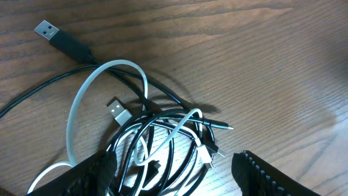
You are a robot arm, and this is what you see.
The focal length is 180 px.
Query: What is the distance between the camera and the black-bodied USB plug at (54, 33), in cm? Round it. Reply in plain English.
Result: The camera is separated from the black-bodied USB plug at (54, 33) by 14 cm.
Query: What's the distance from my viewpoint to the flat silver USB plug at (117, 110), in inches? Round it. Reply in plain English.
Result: From the viewpoint of this photo, the flat silver USB plug at (117, 110) is 6 in away.
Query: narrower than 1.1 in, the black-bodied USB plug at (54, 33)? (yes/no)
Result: yes
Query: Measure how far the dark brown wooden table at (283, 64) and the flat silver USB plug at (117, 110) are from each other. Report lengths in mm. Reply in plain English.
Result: Taking depth into account, the dark brown wooden table at (283, 64) and the flat silver USB plug at (117, 110) are 197 mm apart.
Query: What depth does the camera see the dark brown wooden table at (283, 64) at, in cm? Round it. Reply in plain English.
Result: The depth of the dark brown wooden table at (283, 64) is 21 cm.
